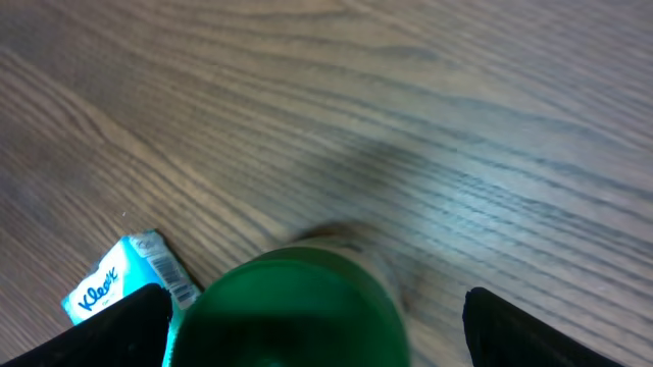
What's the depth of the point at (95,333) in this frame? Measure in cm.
6.6 cm
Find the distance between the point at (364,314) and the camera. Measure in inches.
3.2 in
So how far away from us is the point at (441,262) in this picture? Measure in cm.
15.9 cm
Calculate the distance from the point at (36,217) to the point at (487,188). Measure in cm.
26.4 cm
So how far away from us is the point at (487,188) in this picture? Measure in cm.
15.8 cm
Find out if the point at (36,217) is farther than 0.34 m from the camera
No
